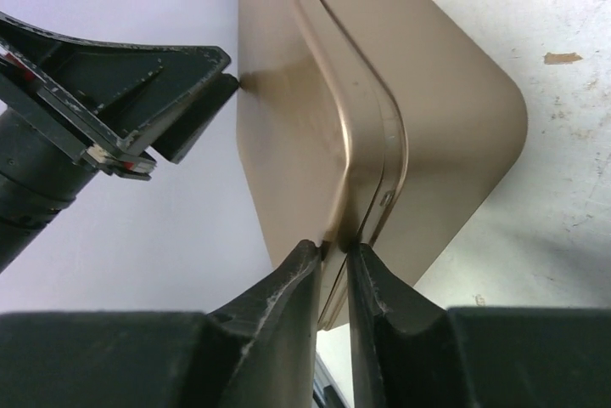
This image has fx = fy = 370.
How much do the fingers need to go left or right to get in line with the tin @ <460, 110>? Right by 4.2 cm.
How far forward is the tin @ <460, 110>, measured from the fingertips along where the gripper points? About 1.8 cm.
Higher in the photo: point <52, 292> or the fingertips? The fingertips.
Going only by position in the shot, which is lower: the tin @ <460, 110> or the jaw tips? The jaw tips.
